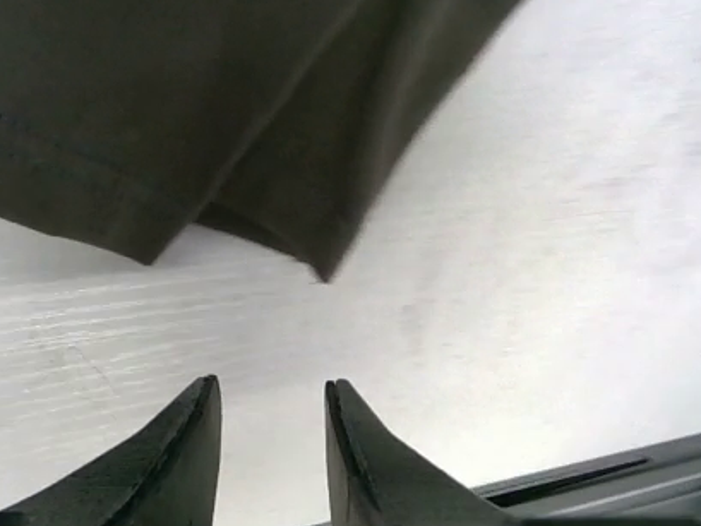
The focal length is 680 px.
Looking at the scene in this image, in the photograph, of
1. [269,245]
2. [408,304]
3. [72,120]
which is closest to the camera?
[72,120]

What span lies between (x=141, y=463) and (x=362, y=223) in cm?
10.9

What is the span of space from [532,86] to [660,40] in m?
0.038

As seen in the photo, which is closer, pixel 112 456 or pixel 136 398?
pixel 112 456

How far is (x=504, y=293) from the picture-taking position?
225mm

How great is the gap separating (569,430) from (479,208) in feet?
0.444

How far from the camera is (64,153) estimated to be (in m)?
0.127

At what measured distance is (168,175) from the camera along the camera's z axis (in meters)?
0.145

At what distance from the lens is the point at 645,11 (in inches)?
7.19

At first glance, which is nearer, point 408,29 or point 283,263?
point 408,29

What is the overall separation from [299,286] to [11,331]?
0.255 feet

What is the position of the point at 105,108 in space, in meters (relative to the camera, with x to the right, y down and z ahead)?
(-0.047, -0.030, 0.128)

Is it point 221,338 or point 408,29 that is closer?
point 408,29

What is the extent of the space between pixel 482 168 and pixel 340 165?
44 millimetres

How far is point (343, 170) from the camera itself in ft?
0.568

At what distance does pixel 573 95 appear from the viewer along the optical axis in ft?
0.622

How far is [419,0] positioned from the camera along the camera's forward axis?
0.155m

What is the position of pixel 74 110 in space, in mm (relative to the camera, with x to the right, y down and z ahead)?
(-52, -29, 125)

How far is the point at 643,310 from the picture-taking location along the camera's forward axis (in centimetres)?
25.7

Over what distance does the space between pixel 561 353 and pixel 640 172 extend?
0.074 m

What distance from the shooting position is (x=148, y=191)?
0.143 metres

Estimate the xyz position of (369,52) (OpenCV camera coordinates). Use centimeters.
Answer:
(0.4, -4.8, 15.8)

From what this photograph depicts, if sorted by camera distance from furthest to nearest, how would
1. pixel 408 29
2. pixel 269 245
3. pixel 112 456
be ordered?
pixel 269 245 → pixel 408 29 → pixel 112 456
